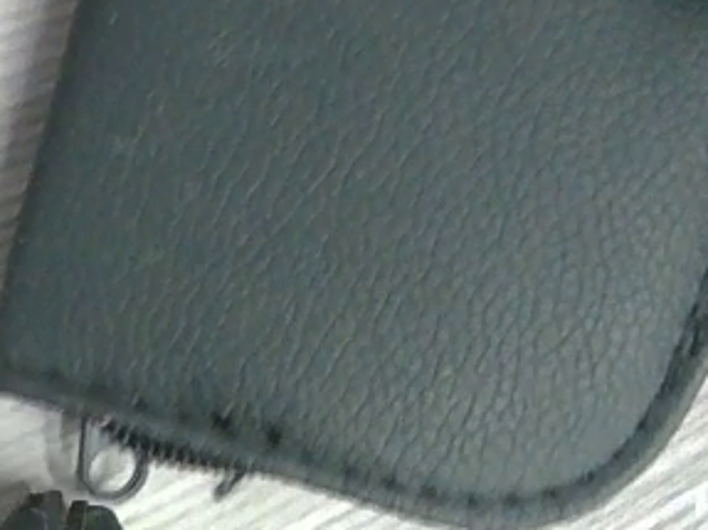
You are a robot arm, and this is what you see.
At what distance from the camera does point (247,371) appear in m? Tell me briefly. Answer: The z-distance from the camera to point (247,371) is 0.139 meters.
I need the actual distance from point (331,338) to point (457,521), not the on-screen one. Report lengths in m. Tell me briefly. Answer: Point (331,338) and point (457,521) sit about 0.033 meters from each other.
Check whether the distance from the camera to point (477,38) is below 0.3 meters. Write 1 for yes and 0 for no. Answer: 1
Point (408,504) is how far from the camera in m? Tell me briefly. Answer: Point (408,504) sits 0.149 meters from the camera.
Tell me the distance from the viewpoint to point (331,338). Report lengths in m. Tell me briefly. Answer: Point (331,338) has a depth from the camera of 0.142 meters.
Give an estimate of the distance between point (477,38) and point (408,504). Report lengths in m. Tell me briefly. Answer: Point (477,38) and point (408,504) sit about 0.061 meters from each other.
